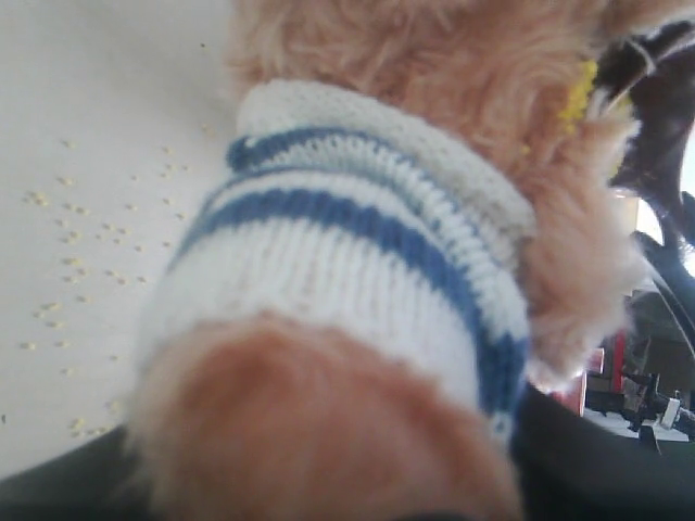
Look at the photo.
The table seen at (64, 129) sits 0.161 metres from the camera.
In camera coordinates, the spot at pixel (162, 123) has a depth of 0.192 metres.
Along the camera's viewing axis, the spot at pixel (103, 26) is 0.170 metres out.
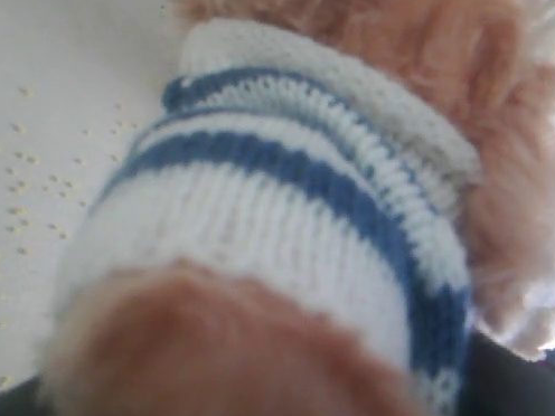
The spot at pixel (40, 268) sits 0.177 metres from the camera.
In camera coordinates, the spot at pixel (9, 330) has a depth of 0.171 metres.
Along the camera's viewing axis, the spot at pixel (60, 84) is 0.175 metres out.
